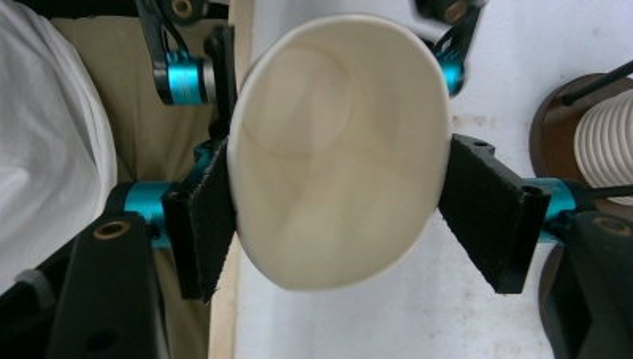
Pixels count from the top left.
<question>What's the camera depth reading for the point at (563, 123), in inches? Roughly is fine. Spell it out.</question>
<answer>nine inches</answer>
<question>Need depth of the point at (78, 10) from the camera. Give it in inches. Roughly is fine. Spell it out.</question>
<answer>fifteen inches</answer>
<question>depth of the point at (446, 231)
Give it in inches. Roughly is fine. Spell it out.</question>
<answer>nine inches</answer>
<question>Of the point at (265, 29) and the point at (389, 51), which one is farther from the camera?</question>
<answer>the point at (265, 29)</answer>
<question>I'm trying to tell which is farther from the camera, the point at (467, 113) or the point at (460, 54).</question>
<answer>the point at (467, 113)</answer>
